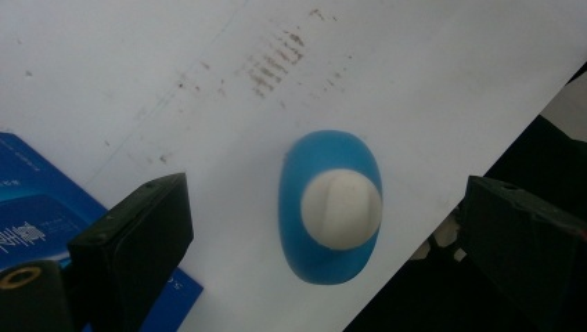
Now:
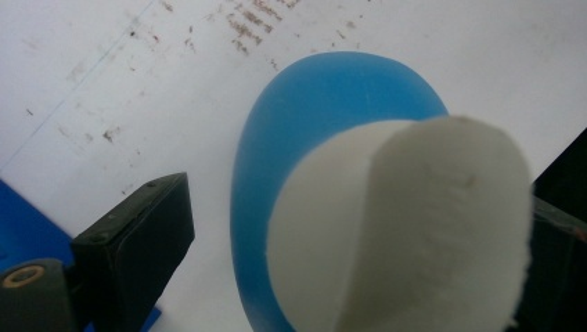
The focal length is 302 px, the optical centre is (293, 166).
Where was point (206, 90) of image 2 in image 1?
[234, 124]
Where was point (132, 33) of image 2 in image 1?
[180, 85]
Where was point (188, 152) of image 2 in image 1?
[222, 170]
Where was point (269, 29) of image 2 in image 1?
[278, 80]
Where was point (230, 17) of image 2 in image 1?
[251, 72]
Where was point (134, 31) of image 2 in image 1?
[182, 83]
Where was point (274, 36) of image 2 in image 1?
[283, 85]
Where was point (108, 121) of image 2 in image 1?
[163, 148]
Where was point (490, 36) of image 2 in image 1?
[438, 81]
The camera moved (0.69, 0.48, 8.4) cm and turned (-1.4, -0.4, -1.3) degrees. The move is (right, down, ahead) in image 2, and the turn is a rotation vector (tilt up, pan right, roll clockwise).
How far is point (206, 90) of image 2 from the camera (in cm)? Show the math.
Match in image 1: (234, 124)
Lens distortion: small
With the camera's turn undone = (234, 124) rotated by (1.4, 0.4, 1.3) degrees = (237, 115)
Disparity in x = 237 − 206 = 31 px
Pixels from centre = 237 − 293 = -56 px
Depth = (focal length × move right − pixels from centre × move ahead) / disparity = (302 × 0.69 − (-56) × 8.4) / 31 = (208.38 − (-470.4)) / 31 = 678.78 / 31 = 21.9 cm
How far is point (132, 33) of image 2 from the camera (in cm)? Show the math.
Match in image 1: (180, 85)
Lens distortion: small
With the camera's turn undone = (180, 85) rotated by (1.4, 0.4, 1.3) degrees = (184, 75)
Disparity in x = 184 − 132 = 52 px
Pixels from centre = 184 − 293 = -109 px
Depth = (focal length × move right − pixels from centre × move ahead) / disparity = (302 × 0.69 − (-109) × 8.4) / 52 = (208.38 − (-915.6)) / 52 = 1123.98 / 52 = 21.6 cm
